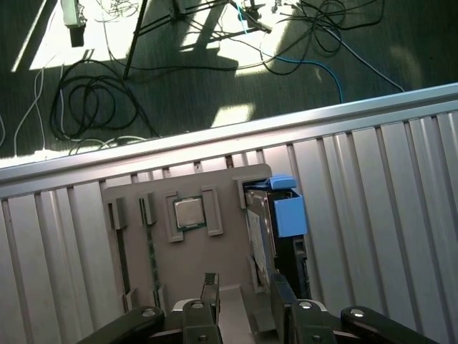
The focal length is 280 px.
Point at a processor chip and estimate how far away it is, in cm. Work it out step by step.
Pixel: (189, 212)
Edge pixels: (187, 199), (191, 227)
Apparent size = sqrt((191 - 187)^2 + (227 - 199)^2) = 28 px
Physical size ≈ 3.4 cm
Distance from the camera = focal length * physical size / apparent size = 280 * 3.4 / 28 = 34.0 cm
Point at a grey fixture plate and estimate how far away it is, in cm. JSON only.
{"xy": [187, 266], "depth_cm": 34.3}
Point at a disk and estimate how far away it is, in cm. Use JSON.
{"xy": [288, 216], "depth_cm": 19.8}
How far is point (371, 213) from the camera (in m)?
0.365
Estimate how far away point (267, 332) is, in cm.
32.8
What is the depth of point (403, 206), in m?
0.367
